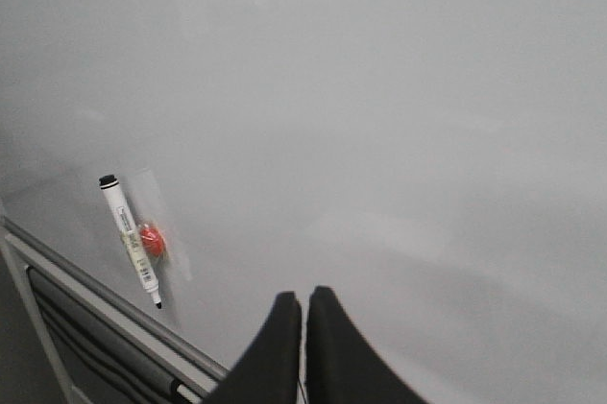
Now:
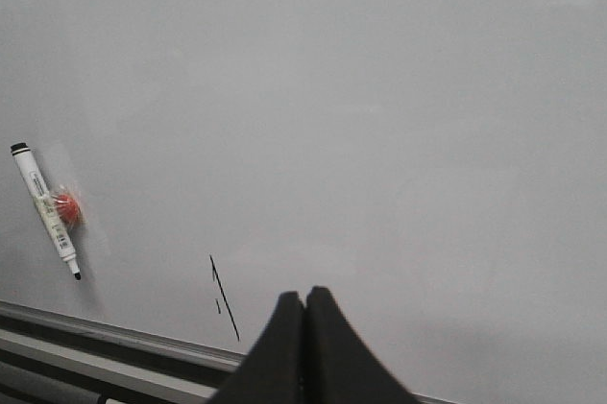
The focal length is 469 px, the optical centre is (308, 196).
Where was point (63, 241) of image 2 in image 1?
[147, 274]
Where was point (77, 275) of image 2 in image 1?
[158, 305]
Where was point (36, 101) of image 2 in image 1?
[125, 132]
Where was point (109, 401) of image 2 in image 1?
[180, 387]
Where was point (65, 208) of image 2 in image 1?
[151, 245]
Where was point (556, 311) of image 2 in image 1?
out of view
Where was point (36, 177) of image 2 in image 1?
[123, 212]
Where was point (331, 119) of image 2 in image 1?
[458, 293]
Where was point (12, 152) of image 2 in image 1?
[101, 185]
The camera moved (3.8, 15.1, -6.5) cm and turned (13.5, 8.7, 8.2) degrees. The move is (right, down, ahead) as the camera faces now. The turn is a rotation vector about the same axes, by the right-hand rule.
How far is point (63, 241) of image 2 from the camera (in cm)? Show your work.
Match in image 1: (147, 274)
Lens distortion: small
Corrected for the turn = (147, 274) rotated by (-13.5, -8.7, -8.2) degrees = (69, 437)
Parallax in y = 437 - 241 = 196 px
Pixels from centre = 437 - 196 = 241 px
Depth = (focal length · move down - pixels from centre · move ahead) / parallax = (469 · 15.1 - 241 · (-6.5)) / 196 = (7081.9 - (-1566.5)) / 196 = 8648.4 / 196 = 44.1 cm
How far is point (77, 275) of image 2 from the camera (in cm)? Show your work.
Match in image 1: (158, 305)
Lens distortion: small
Corrected for the turn = (158, 305) rotated by (-13.5, -8.7, -8.2) degrees = (84, 473)
Parallax in y = 473 - 275 = 198 px
Pixels from centre = 473 - 196 = 277 px
Depth = (focal length · move down - pixels from centre · move ahead) / parallax = (469 · 15.1 - 277 · (-6.5)) / 198 = (7081.9 - (-1800.5)) / 198 = 8882.4 / 198 = 44.9 cm
